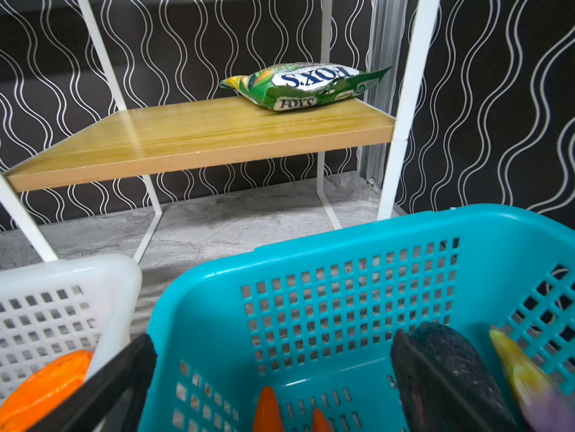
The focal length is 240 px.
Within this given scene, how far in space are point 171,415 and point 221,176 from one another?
401 mm

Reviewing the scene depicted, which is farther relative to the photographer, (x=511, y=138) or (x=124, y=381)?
(x=511, y=138)

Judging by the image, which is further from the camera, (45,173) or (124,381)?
(45,173)

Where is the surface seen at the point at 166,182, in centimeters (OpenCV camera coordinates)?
(-23.7, -6.1, 45.6)

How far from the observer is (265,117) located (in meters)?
0.220

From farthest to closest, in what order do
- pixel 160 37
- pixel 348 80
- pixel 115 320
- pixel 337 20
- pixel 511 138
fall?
1. pixel 337 20
2. pixel 160 37
3. pixel 511 138
4. pixel 348 80
5. pixel 115 320

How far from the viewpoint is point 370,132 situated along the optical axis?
0.173 metres

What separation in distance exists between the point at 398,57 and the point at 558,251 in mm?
358

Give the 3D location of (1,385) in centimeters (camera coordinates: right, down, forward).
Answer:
(-23.0, 12.8, 18.1)

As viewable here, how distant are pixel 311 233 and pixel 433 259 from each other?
6.92 inches

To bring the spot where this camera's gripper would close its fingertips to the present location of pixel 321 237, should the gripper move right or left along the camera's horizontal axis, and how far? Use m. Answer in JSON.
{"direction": "right", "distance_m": 0.030}

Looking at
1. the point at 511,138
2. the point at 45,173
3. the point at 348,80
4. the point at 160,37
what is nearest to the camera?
the point at 45,173

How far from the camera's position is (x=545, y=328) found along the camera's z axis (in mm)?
167

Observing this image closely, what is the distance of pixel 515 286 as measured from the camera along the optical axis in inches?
7.07

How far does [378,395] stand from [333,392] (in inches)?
1.28

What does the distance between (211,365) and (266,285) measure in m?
0.057

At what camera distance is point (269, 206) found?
1.337ft

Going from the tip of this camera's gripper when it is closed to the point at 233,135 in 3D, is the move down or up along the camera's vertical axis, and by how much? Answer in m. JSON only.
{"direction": "up", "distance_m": 0.106}

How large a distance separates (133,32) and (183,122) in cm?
24.2

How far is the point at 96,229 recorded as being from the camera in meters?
0.382

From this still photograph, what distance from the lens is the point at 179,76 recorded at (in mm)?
380

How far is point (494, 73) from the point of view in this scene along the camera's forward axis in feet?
0.855

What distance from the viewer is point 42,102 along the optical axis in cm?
35.7

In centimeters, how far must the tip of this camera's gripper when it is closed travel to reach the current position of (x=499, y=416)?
6.7

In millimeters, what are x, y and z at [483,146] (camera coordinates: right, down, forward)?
(222, -75, 288)

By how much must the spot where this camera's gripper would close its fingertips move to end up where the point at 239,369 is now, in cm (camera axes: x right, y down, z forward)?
(-2.7, 5.4, 7.8)

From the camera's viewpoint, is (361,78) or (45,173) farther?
(361,78)
